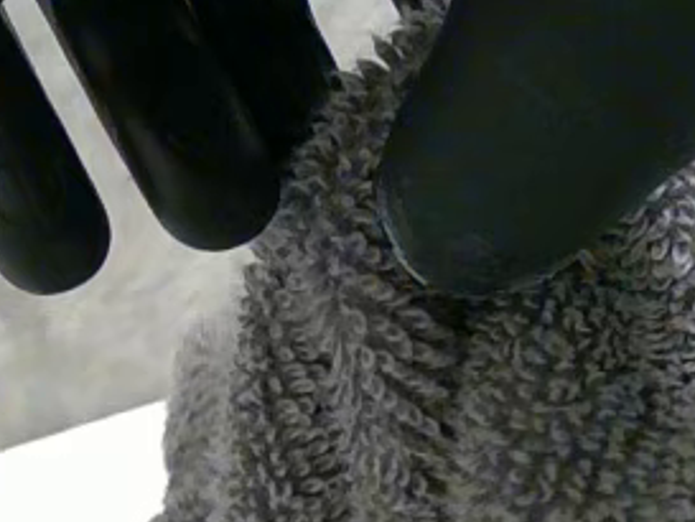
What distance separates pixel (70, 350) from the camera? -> Somewhere near 27.9 inches.
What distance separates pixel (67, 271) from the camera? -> Somewhere near 4.9 inches.
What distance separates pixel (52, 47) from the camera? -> Somewhere near 26.5 inches.
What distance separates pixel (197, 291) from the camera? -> Somewhere near 29.4 inches.
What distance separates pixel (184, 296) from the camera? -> Somewhere near 29.3 inches.
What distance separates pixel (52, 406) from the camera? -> Somewhere near 27.8 inches.
